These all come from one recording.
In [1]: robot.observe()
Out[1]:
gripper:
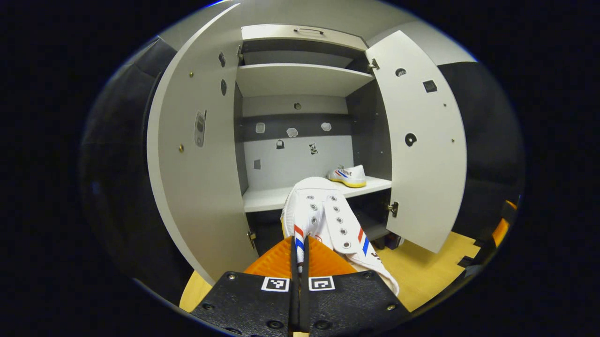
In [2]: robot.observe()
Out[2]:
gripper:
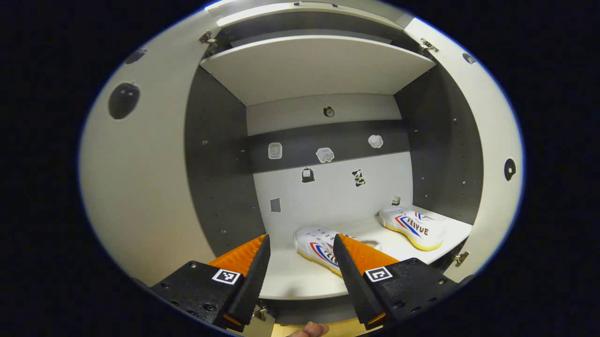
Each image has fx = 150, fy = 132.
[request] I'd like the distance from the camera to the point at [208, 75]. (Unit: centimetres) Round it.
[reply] 17 cm from the camera.
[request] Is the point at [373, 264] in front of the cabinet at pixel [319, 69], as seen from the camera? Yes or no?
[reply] yes
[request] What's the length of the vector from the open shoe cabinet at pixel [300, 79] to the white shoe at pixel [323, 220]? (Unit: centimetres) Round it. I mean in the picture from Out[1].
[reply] Close to 54 cm.
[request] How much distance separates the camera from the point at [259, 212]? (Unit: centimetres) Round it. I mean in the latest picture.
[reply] Approximately 39 cm.
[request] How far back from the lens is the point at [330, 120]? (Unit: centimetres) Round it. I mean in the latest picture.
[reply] Close to 39 cm.
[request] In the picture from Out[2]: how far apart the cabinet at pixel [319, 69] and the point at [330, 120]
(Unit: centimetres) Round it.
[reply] Around 17 cm, point to point.
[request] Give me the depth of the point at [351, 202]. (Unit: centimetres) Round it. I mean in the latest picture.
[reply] 39 cm or so.
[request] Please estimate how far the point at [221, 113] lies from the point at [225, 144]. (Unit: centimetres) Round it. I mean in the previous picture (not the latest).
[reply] Roughly 7 cm in a straight line.
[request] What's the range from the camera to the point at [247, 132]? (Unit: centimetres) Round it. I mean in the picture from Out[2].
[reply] 40 cm from the camera.
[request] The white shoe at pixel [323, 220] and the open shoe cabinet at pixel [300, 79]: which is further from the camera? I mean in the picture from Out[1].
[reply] The open shoe cabinet is deeper.
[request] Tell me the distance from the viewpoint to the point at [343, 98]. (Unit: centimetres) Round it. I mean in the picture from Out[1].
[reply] Close to 64 cm.
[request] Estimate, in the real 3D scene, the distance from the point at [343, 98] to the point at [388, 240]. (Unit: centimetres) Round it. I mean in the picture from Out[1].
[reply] Looks like 75 cm.
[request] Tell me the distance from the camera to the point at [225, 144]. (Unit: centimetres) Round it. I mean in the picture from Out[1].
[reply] 26 cm or so.
